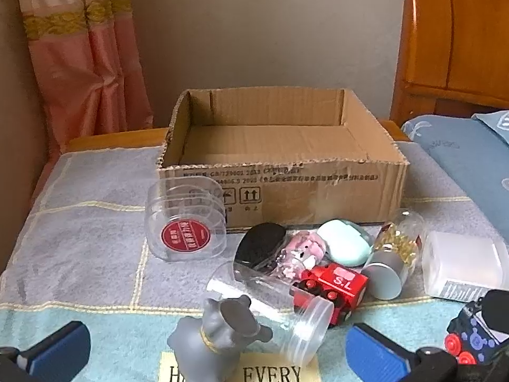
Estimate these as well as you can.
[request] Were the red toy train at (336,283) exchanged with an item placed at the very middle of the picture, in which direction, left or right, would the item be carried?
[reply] Right.
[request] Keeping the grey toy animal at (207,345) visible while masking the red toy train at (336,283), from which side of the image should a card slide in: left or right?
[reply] Right.
